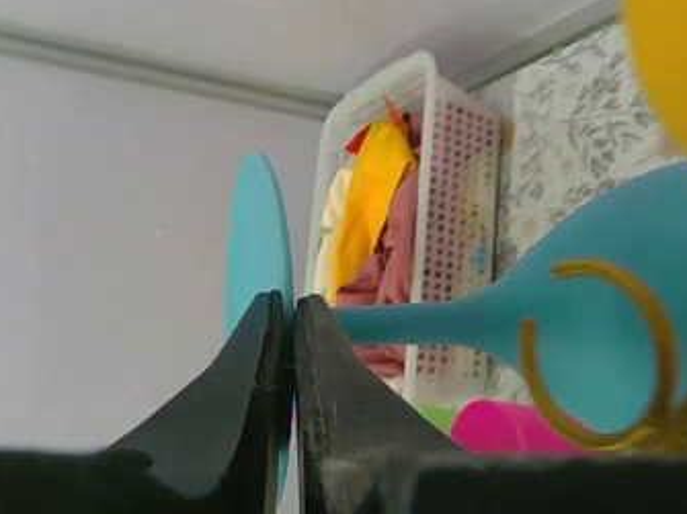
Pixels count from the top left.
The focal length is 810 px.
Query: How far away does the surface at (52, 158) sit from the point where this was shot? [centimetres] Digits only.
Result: 89.0
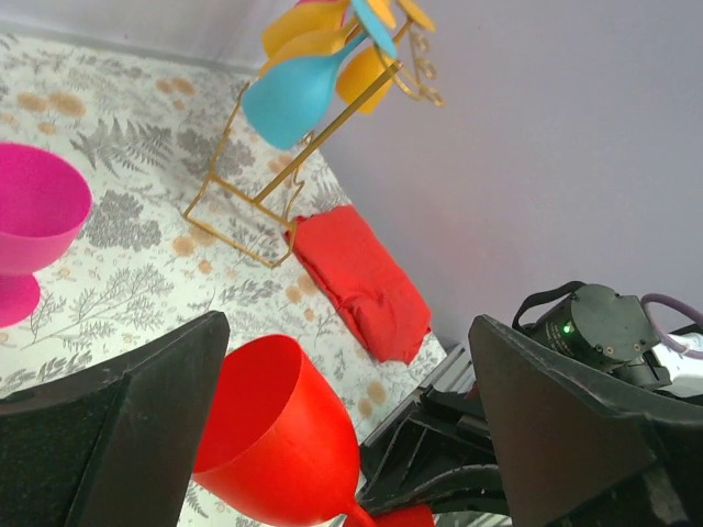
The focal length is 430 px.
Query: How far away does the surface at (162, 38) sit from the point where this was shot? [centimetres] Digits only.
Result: 73.9
